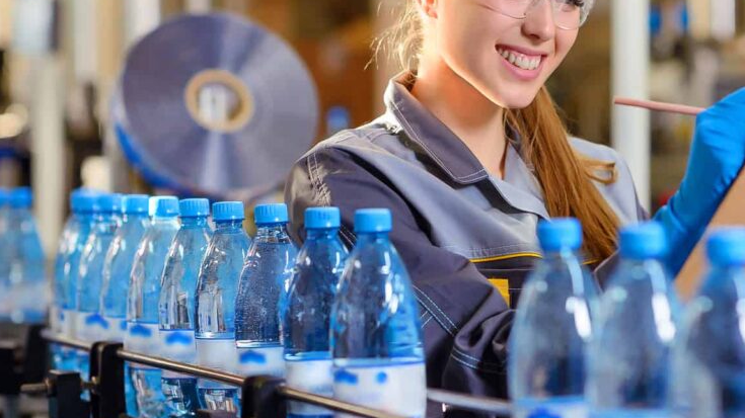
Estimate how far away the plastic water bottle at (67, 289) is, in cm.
249.1
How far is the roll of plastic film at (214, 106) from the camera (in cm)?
284.7
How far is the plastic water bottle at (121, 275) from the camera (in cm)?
225.3
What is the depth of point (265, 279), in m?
1.952
